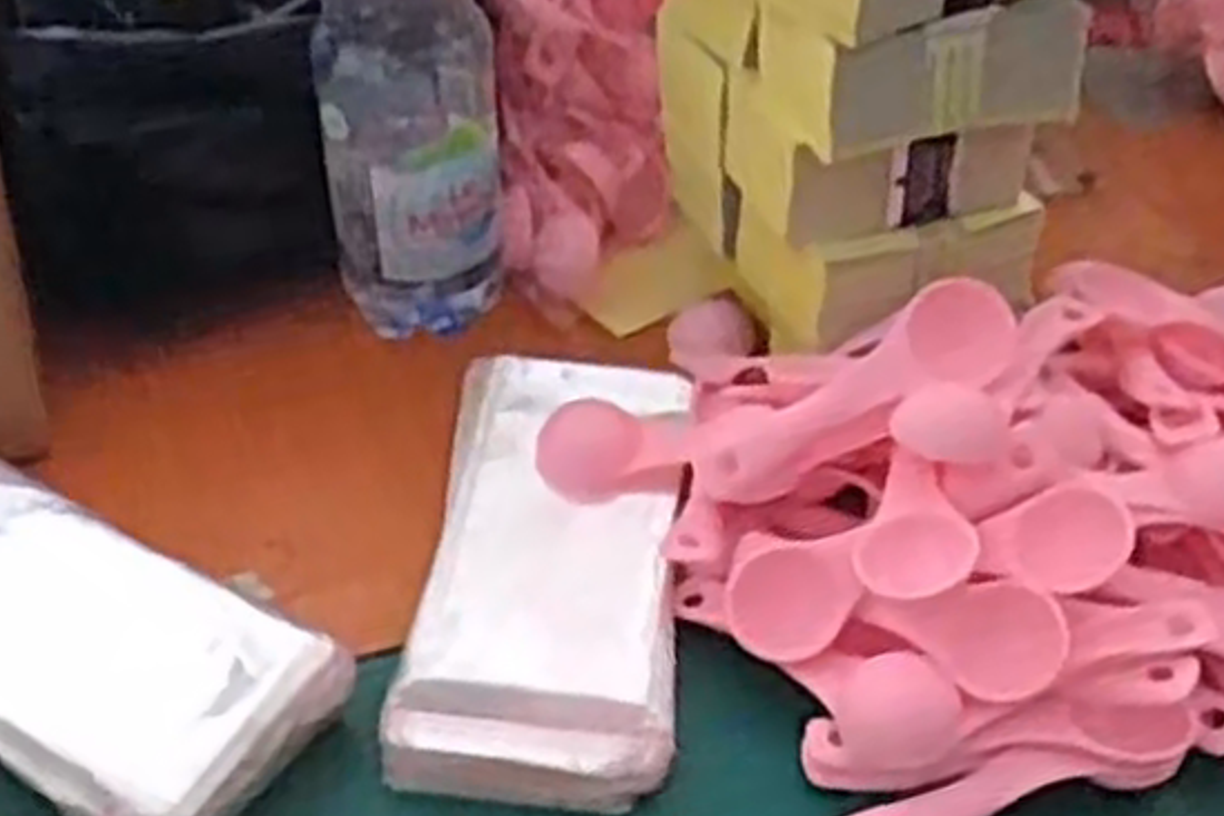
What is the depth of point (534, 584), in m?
0.519
